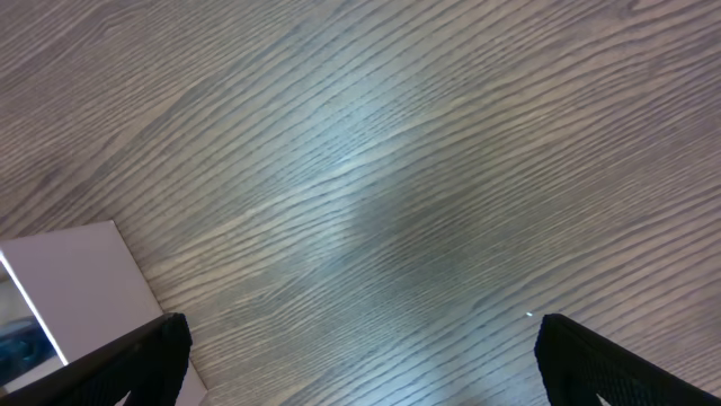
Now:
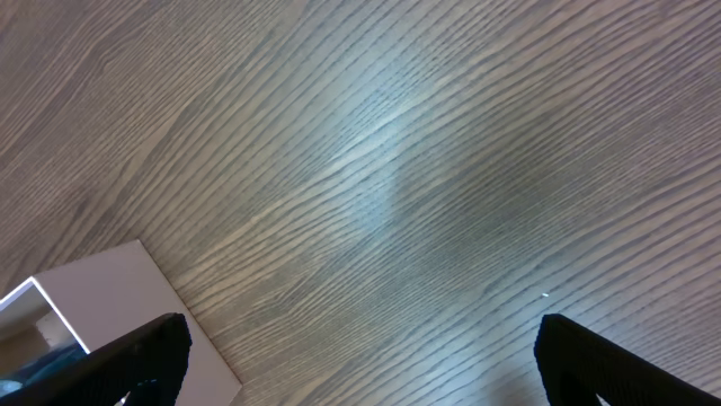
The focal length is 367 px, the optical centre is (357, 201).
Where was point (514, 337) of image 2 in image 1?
[496, 354]
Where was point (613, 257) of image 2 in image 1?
[592, 283]
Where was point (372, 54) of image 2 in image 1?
[395, 65]
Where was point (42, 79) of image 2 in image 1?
[26, 31]
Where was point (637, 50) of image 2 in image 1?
[628, 100]
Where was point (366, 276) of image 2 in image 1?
[360, 282]
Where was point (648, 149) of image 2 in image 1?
[630, 188]
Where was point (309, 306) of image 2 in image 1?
[295, 308]
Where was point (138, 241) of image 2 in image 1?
[111, 223]
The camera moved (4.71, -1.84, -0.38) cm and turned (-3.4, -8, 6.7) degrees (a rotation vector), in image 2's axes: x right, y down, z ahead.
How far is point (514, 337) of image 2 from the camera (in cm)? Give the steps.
Match in image 1: (496, 354)
Lens distortion: small
Without the rotation = (496, 354) rotated by (3.4, 8, -6.7) degrees = (571, 318)
Disparity in x = 571 - 514 = 57 px
Pixels from centre = 571 - 357 = 214 px
Depth = (focal length * move right - pixels from centre * move ahead) / disparity = (367 * 4.71 - 214 * (-0.38)) / 57 = (1728.57 - (-81.32)) / 57 = 1809.89 / 57 = 31.8 cm
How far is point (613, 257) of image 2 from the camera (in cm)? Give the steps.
Match in image 1: (592, 283)
Lens distortion: small
Without the rotation = (592, 283) rotated by (3.4, 8, -6.7) degrees = (677, 234)
Disparity in x = 677 - 613 = 64 px
Pixels from centre = 677 - 357 = 320 px
Depth = (focal length * move right - pixels from centre * move ahead) / disparity = (367 * 4.71 - 320 * (-0.38)) / 64 = (1728.57 - (-121.6)) / 64 = 1850.17 / 64 = 28.9 cm
